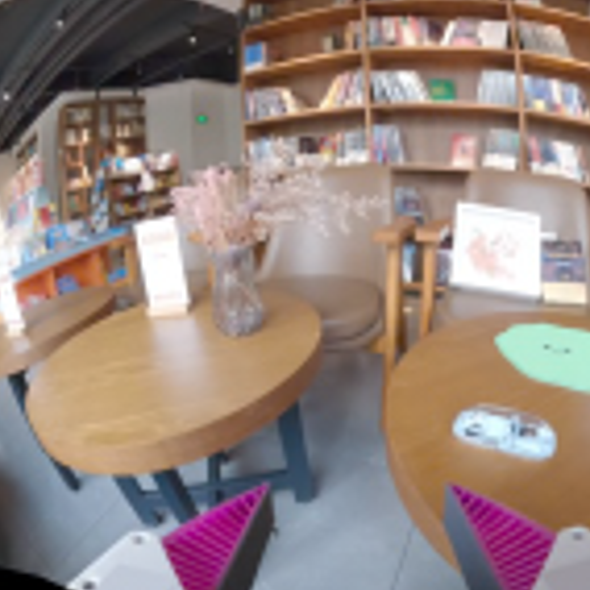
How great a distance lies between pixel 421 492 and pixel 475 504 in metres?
0.20

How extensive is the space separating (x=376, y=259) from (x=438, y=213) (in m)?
1.19

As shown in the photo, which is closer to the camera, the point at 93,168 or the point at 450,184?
the point at 450,184

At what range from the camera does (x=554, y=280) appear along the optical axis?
91.2 centimetres

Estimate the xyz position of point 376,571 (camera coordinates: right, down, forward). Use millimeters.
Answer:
(160, 625, 639)

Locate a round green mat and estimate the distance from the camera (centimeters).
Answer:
[562, 359], 43.5 centimeters

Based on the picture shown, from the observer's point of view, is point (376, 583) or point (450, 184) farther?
point (450, 184)

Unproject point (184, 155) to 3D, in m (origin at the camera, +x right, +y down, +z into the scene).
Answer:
(-2.045, -2.528, 5.995)

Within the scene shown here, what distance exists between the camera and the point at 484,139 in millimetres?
1918

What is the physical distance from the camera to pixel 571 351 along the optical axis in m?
0.45

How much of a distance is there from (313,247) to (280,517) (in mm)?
922

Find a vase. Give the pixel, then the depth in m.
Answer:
[238,301], 0.630 m

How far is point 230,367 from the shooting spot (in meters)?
0.54

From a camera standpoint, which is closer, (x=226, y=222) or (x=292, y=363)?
(x=292, y=363)

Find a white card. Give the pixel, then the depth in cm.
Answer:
(164, 267), 78.5 cm

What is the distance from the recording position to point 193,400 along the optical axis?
1.512ft

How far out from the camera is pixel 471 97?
1.86m

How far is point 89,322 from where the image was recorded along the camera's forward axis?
854 millimetres

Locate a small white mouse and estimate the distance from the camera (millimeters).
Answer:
(508,434), 305 millimeters

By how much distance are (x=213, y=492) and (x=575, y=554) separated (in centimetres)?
88.1

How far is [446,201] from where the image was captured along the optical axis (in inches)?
84.17
